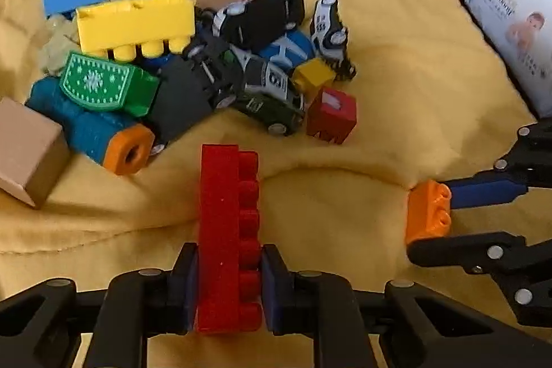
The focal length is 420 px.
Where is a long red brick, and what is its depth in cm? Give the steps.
Position in the image: (227, 233)
Edges: (197, 238), (259, 241)
Size in the image = √((259 − 197)² + (241 − 238)²) = 62 px
Real size ≈ 2.1 cm
Distance from the camera = focal length × real size ÷ size in the image = 420 × 2.1 ÷ 62 = 14.2 cm
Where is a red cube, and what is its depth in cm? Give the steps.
Position in the image: (331, 115)
Edges: (323, 140), (342, 91)
Size in the image = √((342 − 323)² + (140 − 91)²) = 53 px
Real size ≈ 2.6 cm
Distance from the camera = focal length × real size ÷ size in the image = 420 × 2.6 ÷ 53 = 20.6 cm
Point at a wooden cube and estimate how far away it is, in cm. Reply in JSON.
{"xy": [19, 152], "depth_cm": 13.6}
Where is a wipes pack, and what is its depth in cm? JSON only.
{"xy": [537, 42], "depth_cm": 29.6}
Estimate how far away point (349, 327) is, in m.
0.076
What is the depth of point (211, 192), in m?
0.148
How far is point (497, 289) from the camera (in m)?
0.192
